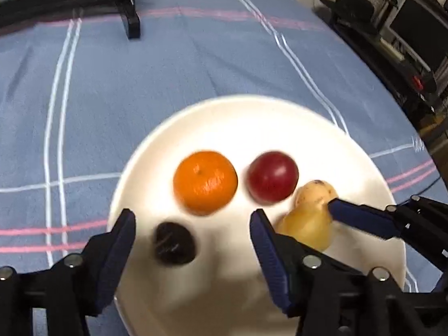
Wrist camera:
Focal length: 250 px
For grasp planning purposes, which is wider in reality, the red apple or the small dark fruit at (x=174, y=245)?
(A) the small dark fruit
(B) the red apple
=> B
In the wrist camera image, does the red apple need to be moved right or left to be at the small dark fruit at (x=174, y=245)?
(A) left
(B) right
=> A
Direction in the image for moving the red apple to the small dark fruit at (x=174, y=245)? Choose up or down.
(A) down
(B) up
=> A
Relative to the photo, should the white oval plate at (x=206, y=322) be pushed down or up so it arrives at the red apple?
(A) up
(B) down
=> A
